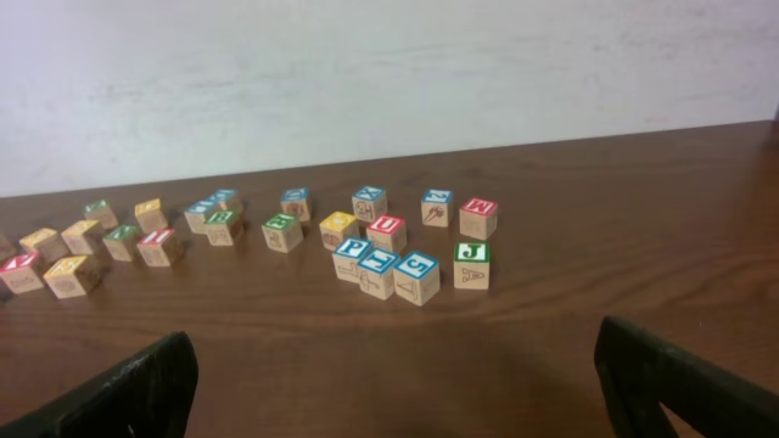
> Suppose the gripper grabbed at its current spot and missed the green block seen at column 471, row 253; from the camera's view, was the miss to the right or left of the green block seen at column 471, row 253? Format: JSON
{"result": "left"}
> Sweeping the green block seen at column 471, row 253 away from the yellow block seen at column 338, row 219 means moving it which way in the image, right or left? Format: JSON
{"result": "right"}
